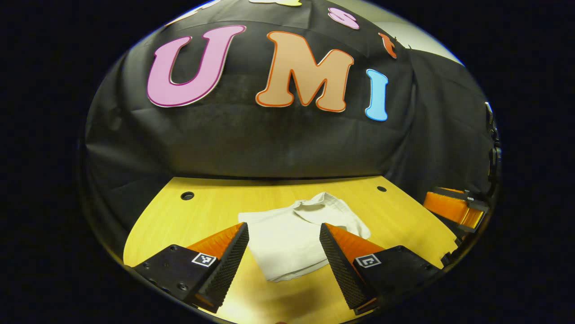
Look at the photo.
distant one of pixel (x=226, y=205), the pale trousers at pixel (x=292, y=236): pixel (x=226, y=205)
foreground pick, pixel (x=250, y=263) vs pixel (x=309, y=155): pixel (x=250, y=263)
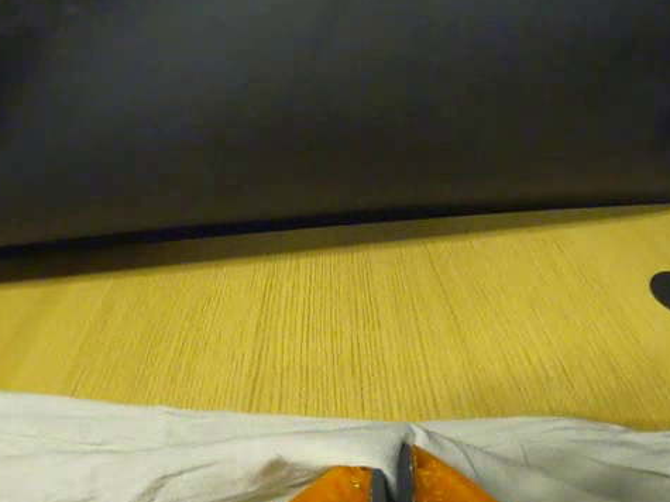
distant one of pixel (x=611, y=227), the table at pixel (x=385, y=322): pixel (x=611, y=227)
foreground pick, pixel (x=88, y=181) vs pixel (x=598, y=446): pixel (x=598, y=446)
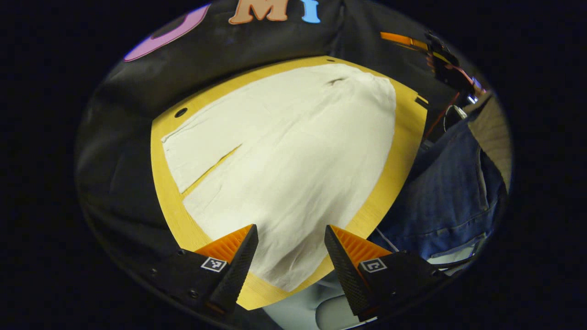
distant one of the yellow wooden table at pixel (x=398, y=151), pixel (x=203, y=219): yellow wooden table at pixel (x=398, y=151)
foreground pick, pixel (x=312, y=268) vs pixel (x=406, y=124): pixel (x=312, y=268)
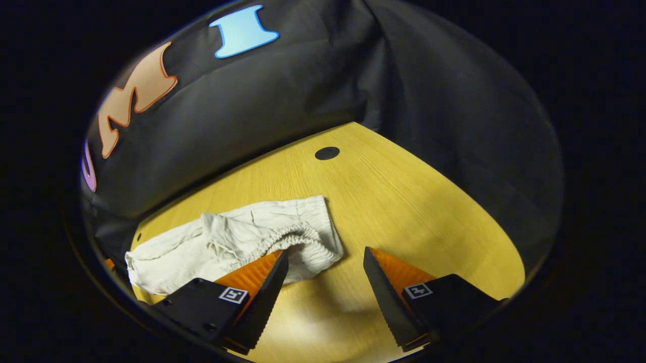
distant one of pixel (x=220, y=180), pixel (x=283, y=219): pixel (x=220, y=180)
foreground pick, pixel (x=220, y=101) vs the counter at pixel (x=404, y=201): counter at pixel (x=404, y=201)
